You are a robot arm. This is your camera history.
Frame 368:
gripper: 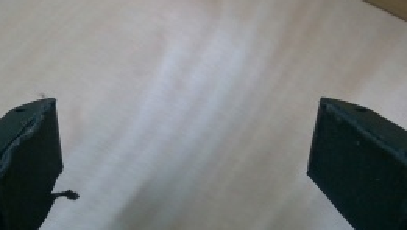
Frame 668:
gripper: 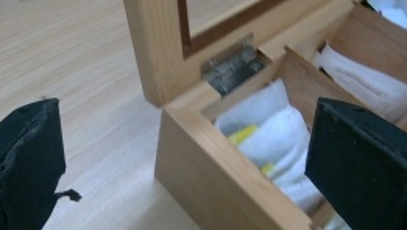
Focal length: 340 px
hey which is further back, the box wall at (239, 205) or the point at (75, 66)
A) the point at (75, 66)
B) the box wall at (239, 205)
A) the point at (75, 66)

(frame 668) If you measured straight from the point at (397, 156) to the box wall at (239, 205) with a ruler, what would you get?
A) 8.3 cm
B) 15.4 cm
A) 8.3 cm

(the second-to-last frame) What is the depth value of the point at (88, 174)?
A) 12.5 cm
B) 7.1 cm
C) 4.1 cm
A) 12.5 cm

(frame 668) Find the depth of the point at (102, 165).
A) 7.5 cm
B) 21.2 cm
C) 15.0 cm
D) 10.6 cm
B) 21.2 cm

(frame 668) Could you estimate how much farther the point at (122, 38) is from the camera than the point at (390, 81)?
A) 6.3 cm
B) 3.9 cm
A) 6.3 cm

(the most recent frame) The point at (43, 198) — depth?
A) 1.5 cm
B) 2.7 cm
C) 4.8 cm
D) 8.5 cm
D) 8.5 cm

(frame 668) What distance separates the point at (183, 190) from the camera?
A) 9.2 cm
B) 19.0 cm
B) 19.0 cm

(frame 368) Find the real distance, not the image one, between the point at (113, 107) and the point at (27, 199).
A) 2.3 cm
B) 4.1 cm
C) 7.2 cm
C) 7.2 cm

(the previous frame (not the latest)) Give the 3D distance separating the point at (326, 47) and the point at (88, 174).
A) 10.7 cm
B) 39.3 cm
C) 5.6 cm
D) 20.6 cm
A) 10.7 cm

